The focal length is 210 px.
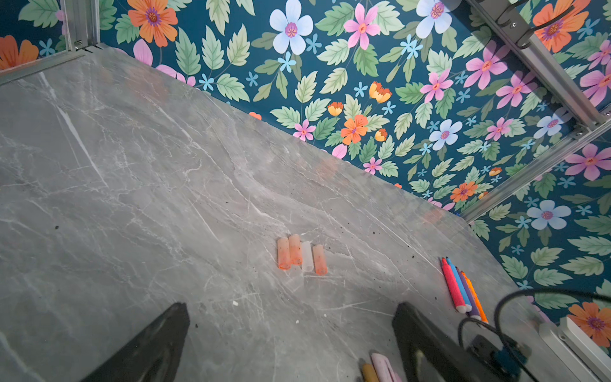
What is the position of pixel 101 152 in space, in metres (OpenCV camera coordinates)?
(-0.225, -0.046, 0.250)

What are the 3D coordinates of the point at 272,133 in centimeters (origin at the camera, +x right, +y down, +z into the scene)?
(-4.8, -12.8, 48.9)

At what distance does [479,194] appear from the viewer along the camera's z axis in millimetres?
768

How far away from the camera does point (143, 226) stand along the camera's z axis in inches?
8.59

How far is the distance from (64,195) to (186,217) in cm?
10.7

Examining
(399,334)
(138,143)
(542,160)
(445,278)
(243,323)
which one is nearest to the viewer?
(399,334)

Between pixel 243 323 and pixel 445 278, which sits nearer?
pixel 243 323

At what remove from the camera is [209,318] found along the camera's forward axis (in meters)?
0.193

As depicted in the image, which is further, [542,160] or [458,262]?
[542,160]

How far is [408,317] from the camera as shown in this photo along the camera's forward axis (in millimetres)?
92

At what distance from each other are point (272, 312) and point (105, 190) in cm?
21.2

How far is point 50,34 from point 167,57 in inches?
6.86

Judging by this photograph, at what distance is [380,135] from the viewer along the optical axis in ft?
1.970

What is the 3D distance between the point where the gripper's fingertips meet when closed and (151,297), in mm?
153

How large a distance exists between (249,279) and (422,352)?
0.607ft

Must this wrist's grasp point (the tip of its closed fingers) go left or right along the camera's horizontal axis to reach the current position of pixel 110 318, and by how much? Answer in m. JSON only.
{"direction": "left", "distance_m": 0.138}

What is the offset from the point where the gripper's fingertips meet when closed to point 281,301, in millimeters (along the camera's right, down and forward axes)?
(-13, 61, 142)

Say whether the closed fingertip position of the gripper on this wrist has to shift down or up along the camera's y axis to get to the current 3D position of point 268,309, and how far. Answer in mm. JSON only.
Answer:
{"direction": "down", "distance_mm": 63}

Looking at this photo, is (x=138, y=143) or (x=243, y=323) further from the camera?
(x=138, y=143)

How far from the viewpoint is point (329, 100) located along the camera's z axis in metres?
0.531

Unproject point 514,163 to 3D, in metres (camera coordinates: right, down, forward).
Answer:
(0.716, -0.093, 0.689)

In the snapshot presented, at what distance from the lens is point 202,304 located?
0.650ft

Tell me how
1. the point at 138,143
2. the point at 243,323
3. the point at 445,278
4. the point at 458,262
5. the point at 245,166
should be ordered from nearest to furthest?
1. the point at 243,323
2. the point at 138,143
3. the point at 245,166
4. the point at 445,278
5. the point at 458,262

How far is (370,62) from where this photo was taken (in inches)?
19.20

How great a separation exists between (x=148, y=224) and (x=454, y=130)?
0.751 metres

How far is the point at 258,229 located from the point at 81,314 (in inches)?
6.92

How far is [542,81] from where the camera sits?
0.524 metres
